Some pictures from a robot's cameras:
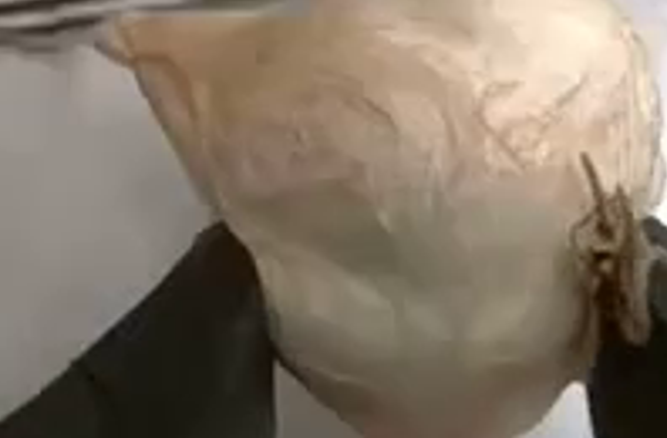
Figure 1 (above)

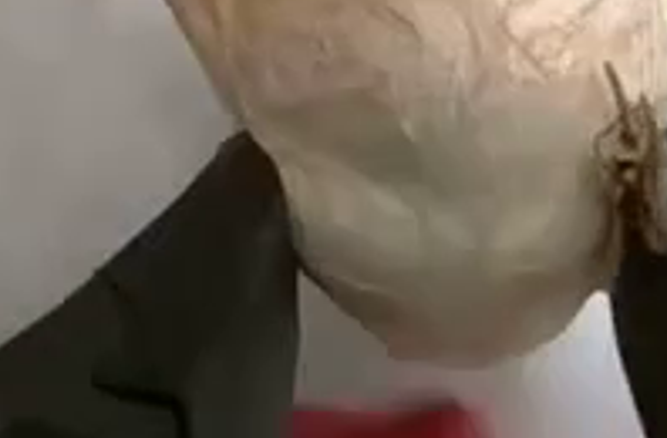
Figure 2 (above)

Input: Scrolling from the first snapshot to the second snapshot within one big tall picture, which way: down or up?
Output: Down
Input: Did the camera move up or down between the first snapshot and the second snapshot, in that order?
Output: Down
